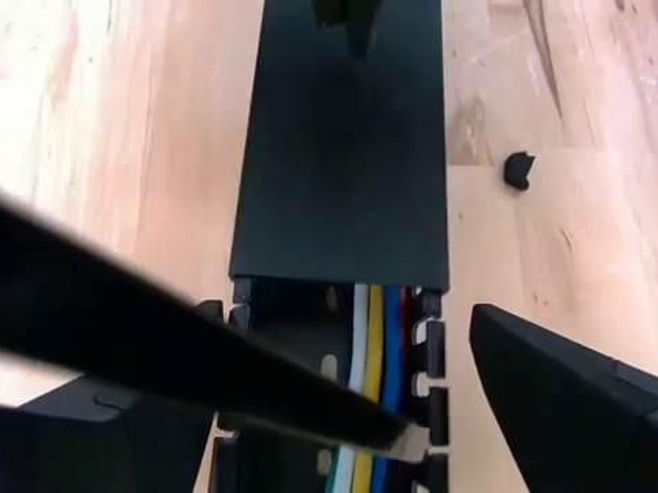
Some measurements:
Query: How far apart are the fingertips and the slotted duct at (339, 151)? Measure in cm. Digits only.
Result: 4.3
